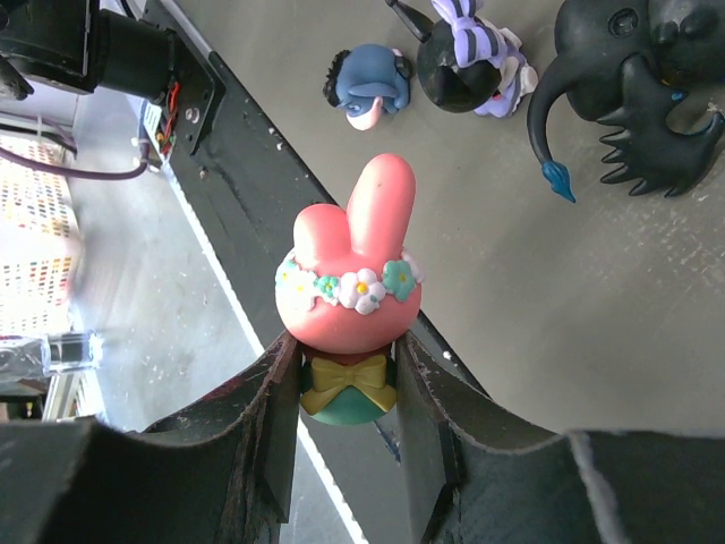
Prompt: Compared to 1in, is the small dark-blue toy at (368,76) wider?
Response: Yes

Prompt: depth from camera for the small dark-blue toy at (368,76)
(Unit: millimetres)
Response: 211

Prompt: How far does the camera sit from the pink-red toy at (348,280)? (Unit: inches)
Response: 4.5

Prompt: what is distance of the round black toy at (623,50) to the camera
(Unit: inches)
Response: 5.1

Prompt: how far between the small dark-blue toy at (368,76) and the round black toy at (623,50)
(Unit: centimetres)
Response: 11.3

